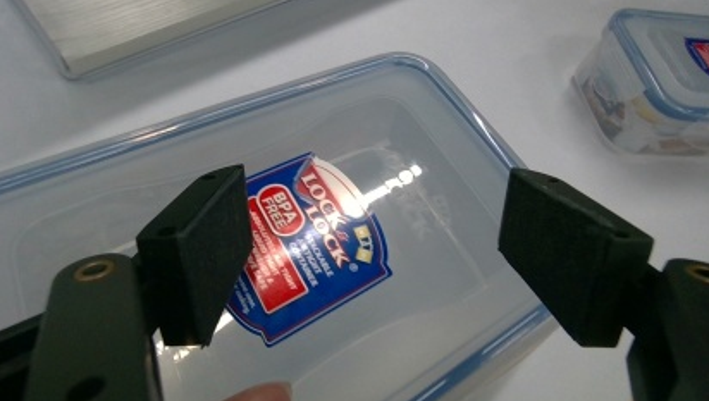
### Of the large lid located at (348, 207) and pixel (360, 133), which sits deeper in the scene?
Pixel (360, 133), by depth.

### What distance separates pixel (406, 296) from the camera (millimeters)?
It's roughly 184mm from the lens.

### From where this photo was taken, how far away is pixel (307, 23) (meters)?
Somewhere near 0.268m.

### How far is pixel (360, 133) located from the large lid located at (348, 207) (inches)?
My estimate is 2.3in.

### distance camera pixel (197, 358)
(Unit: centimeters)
It's roughly 15.6cm from the lens.

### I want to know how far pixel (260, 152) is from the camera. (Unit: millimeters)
211mm from the camera.

